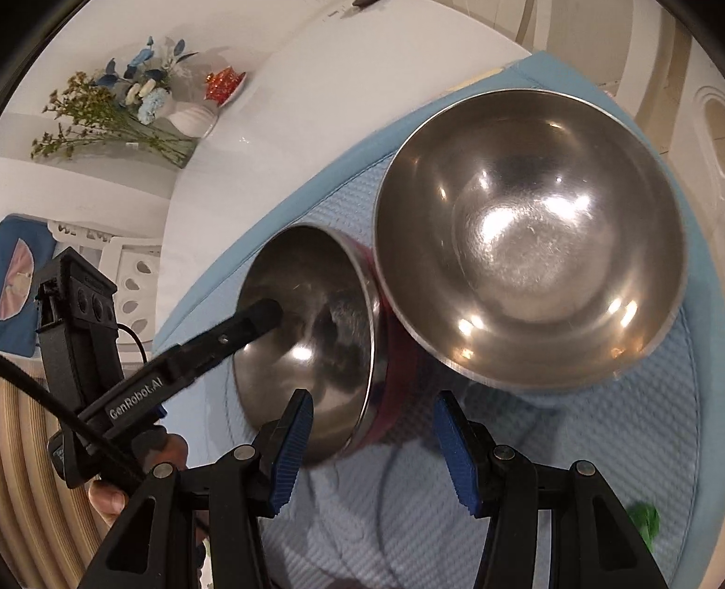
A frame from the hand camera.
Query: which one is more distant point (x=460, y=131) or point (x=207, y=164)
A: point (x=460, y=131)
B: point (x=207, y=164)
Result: B
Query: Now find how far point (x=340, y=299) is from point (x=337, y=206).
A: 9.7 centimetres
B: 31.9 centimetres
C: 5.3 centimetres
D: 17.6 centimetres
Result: A
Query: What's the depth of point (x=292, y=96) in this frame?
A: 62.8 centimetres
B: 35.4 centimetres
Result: B
